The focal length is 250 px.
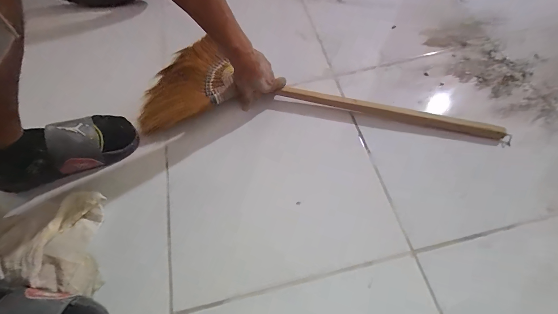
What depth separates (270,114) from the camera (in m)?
0.548

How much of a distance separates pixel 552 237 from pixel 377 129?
0.341 meters

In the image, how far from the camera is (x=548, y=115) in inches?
19.52

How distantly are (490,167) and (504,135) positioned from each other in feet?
0.224

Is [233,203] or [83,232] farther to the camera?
[233,203]

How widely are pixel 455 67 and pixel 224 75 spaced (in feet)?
1.750

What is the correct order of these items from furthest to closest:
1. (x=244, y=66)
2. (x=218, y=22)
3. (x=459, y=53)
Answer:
1. (x=459, y=53)
2. (x=244, y=66)
3. (x=218, y=22)

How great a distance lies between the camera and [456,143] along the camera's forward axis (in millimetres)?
495

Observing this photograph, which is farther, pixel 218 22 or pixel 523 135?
pixel 523 135

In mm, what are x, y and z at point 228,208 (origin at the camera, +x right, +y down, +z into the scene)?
(-113, 115, 552)

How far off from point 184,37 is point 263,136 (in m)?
0.413

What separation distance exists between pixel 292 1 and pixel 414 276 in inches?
30.48

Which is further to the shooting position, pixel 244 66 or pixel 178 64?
pixel 178 64

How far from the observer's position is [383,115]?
1.687ft

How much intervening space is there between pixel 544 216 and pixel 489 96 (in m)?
0.260

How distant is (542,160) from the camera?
45.1 cm

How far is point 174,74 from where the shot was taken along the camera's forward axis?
55.5 centimetres

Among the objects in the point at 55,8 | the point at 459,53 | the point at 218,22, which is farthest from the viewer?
the point at 55,8

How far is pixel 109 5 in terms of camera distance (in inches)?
28.88

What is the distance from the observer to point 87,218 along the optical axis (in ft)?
1.461

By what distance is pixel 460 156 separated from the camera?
0.497 m

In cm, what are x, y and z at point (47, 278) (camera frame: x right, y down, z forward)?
(-38.4, 20.2, 40.9)

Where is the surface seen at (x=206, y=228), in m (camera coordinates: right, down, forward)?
(-0.159, 0.156, 0.537)
